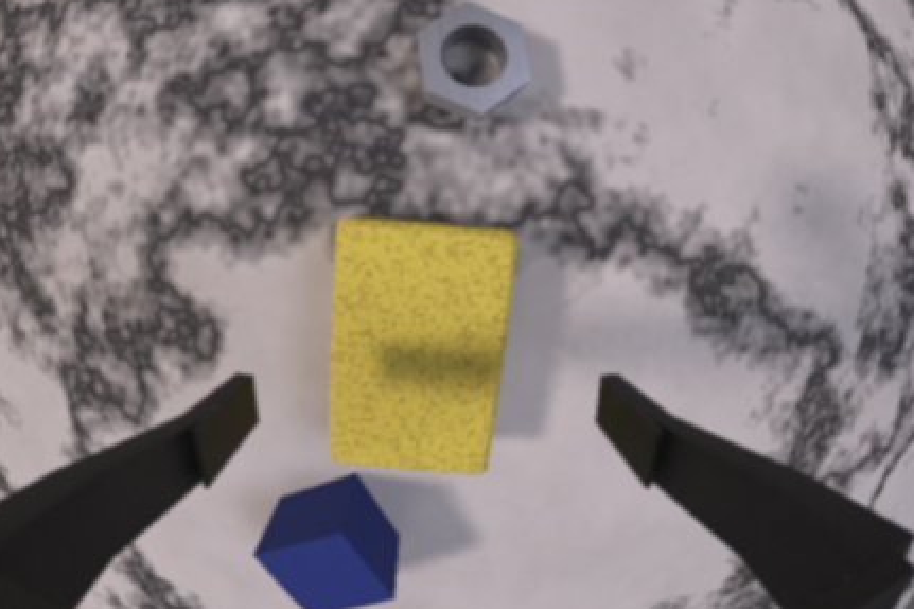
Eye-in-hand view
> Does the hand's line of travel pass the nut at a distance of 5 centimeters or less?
No.
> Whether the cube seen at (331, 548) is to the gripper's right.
No.
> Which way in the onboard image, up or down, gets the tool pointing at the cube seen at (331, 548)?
Down.
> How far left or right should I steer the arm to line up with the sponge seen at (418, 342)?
Left 0.3 centimeters.
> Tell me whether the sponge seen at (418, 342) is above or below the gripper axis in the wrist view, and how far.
Up 0.6 centimeters.
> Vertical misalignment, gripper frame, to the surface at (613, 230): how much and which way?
Up 4.3 centimeters.
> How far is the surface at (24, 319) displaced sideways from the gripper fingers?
Left 23.0 centimeters.
